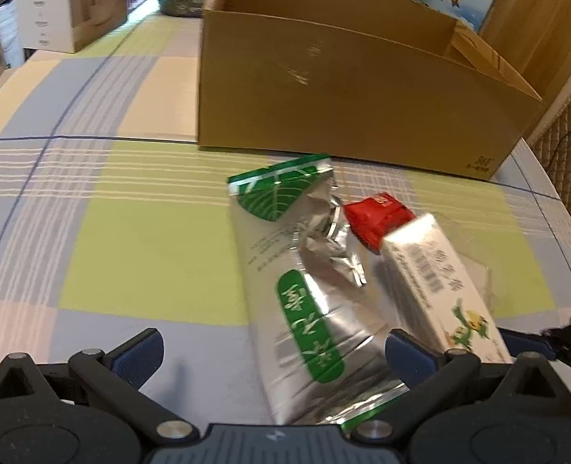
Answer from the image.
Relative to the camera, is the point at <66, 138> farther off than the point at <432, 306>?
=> yes
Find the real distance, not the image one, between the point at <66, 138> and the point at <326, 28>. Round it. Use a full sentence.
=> The 3D distance between the point at <66, 138> and the point at <326, 28> comes to 25 cm.
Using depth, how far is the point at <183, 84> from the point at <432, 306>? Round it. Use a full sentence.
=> The actual distance between the point at <183, 84> and the point at <432, 306> is close to 34 cm.
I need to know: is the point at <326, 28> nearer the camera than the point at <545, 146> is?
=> yes
